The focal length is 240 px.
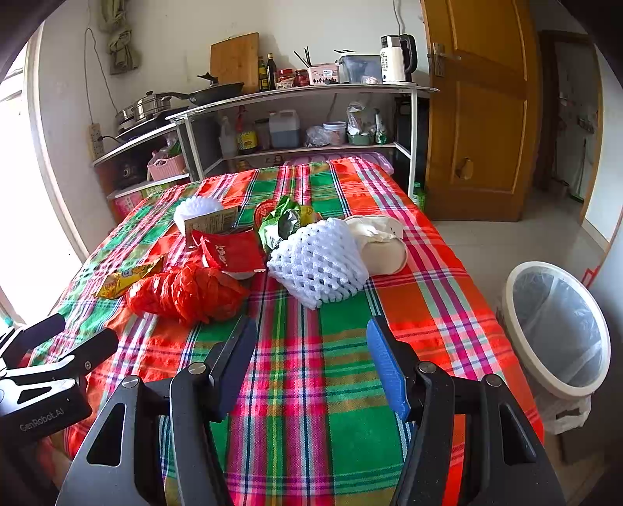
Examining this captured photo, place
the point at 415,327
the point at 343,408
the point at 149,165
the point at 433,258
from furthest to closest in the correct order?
the point at 149,165 → the point at 433,258 → the point at 415,327 → the point at 343,408

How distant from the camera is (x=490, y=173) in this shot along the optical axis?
100.2cm

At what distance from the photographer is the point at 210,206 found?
0.934 feet

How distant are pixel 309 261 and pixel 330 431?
4.96 inches

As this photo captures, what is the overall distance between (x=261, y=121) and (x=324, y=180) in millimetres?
994

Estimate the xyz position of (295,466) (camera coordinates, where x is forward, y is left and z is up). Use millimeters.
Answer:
(104, 9, -123)

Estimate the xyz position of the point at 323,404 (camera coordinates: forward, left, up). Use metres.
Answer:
(0.137, -0.009, -0.093)

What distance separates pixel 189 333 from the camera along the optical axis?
7.49 inches

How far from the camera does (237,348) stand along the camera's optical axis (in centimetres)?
8.9

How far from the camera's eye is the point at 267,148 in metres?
1.239

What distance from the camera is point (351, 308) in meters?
0.198

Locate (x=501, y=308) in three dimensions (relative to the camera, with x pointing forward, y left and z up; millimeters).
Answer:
(232, -247, -61)

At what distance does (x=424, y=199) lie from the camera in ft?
3.642

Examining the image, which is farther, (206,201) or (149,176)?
(149,176)

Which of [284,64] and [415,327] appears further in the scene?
[284,64]

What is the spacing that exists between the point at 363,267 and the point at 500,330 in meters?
0.144

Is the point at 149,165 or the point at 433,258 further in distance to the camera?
the point at 149,165

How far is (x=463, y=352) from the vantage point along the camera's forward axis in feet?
0.486

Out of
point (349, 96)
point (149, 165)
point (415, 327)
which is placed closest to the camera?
point (415, 327)

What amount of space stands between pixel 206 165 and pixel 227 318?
1.124 m

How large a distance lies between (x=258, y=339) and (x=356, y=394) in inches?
3.44

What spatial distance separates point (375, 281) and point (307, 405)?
129 mm

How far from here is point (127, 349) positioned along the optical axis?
17.1cm
